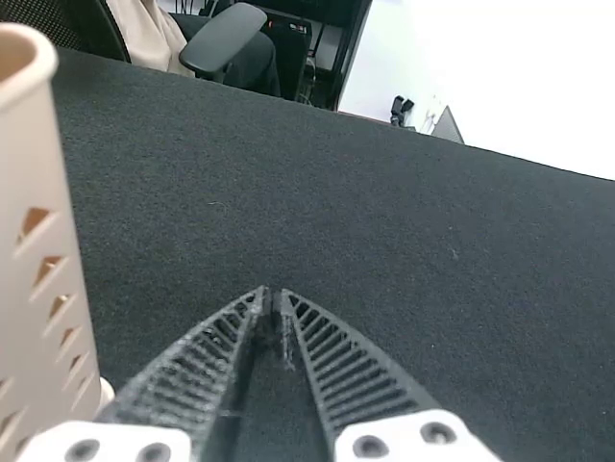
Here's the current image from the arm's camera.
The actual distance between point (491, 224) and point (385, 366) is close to 13.2 in.
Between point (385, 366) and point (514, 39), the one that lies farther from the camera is point (514, 39).
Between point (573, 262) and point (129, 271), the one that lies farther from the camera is point (573, 262).
